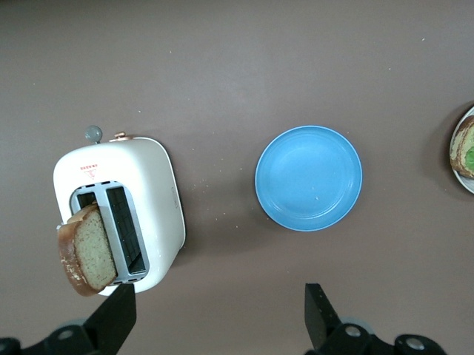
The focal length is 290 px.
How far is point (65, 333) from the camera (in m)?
0.103
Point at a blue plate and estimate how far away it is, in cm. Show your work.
Location: (308, 174)
Edge pixels: (255, 178), (361, 178)
Size in pixels = 361 - 255 = 106 px
Actual size ≈ 19.9 cm
Depth = focal length · actual size / size in pixels = 290 · 19.9 / 106 = 54.4 cm
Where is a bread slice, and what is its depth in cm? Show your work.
Location: (83, 240)
Edge pixels: (73, 215), (97, 292)
Size in pixels = √((97 - 73)² + (292 - 215)²) = 81 px
Actual size ≈ 10.2 cm
Depth = focal length · actual size / size in pixels = 290 · 10.2 / 81 = 36.5 cm
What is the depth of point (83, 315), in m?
0.605
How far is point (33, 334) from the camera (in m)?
0.613
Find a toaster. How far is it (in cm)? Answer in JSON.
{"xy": [124, 174], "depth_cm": 38.5}
